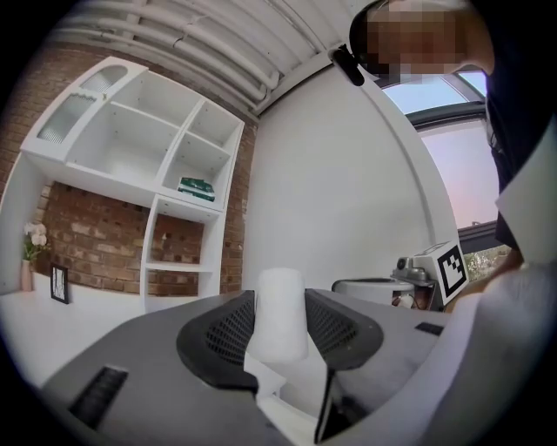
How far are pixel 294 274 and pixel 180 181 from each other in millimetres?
601

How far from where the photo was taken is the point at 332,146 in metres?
0.66

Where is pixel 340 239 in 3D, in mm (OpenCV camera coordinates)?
(264, 69, 540)

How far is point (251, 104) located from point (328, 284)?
1.75m

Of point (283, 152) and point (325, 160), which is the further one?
point (283, 152)

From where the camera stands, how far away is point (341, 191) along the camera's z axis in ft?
1.90

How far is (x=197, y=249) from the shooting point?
0.73 m

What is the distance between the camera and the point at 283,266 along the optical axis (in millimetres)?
712

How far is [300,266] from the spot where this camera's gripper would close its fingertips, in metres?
0.56

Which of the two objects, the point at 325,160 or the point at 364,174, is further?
the point at 325,160

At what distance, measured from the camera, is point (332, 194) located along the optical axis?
606mm

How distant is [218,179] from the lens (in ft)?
2.26

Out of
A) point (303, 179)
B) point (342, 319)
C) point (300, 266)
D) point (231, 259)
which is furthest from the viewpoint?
point (231, 259)

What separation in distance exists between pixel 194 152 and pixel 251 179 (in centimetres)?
58.4

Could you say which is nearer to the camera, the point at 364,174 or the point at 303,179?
the point at 364,174

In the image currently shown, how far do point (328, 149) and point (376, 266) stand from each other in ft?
2.11

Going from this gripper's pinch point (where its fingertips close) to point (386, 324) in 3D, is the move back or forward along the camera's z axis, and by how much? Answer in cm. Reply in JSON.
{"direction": "back", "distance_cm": 6.7}

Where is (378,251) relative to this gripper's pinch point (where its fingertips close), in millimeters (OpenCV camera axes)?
(366, 54, 318)

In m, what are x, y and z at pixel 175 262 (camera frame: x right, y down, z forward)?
(-0.600, 0.227, 0.621)

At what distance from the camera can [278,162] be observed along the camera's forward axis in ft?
3.09

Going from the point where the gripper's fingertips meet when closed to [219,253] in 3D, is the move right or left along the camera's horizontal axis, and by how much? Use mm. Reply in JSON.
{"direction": "left", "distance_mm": 270}

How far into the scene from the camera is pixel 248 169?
1174 mm

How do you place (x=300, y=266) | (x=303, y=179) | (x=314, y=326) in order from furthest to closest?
(x=303, y=179), (x=300, y=266), (x=314, y=326)

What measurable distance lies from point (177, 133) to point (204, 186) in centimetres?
29.0

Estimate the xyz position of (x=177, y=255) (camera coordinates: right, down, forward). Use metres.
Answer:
(-0.596, 0.189, 0.637)

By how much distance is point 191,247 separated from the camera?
2.332 feet

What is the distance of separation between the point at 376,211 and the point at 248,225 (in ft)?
2.78
